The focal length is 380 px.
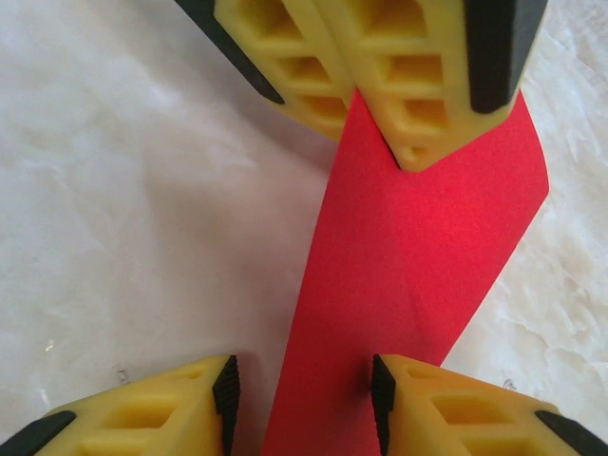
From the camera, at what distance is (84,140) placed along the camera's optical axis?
0.336 feet

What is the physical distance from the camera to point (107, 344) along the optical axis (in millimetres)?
91

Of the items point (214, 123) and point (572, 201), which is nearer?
point (214, 123)

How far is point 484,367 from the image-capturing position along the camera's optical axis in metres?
0.14

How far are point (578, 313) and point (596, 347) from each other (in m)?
0.02

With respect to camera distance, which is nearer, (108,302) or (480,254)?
(108,302)

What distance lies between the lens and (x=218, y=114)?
0.401 ft

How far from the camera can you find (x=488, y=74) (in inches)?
2.06

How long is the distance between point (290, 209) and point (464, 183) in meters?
0.06

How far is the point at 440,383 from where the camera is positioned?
7.3cm

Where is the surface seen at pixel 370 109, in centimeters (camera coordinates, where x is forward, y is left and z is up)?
(7.4, -1.3, 2.4)

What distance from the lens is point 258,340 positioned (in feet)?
0.35

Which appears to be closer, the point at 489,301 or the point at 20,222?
the point at 20,222

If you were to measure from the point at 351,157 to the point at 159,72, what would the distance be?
2.98 inches

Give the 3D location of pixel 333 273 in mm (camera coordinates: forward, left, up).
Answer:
(91, -7, -10)

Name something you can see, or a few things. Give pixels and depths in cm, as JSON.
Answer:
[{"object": "red strip", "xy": [408, 247], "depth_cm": 11.1}]

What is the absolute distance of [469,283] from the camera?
5.34 inches

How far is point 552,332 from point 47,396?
180 mm
